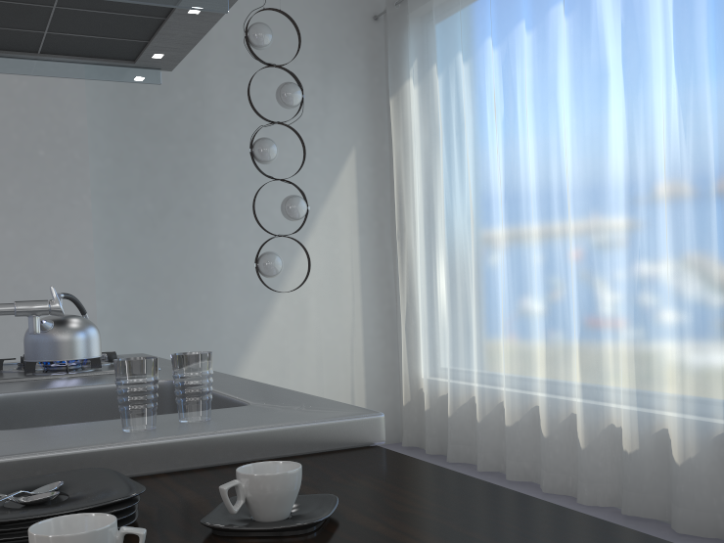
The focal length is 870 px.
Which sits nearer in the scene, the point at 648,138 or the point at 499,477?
the point at 648,138

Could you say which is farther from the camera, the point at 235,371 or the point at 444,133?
the point at 235,371

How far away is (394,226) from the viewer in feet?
20.3

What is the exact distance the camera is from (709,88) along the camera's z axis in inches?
141

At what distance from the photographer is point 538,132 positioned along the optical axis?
456cm

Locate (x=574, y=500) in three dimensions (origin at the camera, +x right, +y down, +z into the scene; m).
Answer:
(1.09, 1.18, 4.37)

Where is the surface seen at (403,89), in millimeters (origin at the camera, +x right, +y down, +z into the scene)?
(286, -1240, 5979)

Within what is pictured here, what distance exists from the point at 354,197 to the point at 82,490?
5.20 m

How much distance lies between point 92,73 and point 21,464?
2.41m

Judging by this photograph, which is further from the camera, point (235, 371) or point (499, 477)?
point (235, 371)

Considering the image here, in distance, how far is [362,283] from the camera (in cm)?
621

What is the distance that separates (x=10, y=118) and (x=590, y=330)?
3.08m

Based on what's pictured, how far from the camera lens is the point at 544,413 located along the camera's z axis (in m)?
4.52

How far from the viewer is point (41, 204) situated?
452 centimetres

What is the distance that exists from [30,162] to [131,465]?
3.54 metres

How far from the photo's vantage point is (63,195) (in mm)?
4565

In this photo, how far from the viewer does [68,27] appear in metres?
2.98

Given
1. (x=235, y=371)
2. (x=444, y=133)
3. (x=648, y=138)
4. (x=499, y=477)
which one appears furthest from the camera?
(x=235, y=371)

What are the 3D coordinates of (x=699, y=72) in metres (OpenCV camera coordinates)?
(1.41, -0.83, 3.61)

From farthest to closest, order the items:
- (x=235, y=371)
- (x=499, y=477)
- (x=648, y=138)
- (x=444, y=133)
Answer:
(x=235, y=371) → (x=444, y=133) → (x=499, y=477) → (x=648, y=138)

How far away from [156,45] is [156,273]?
2628mm

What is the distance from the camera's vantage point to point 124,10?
111 inches

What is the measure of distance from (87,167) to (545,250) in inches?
95.7
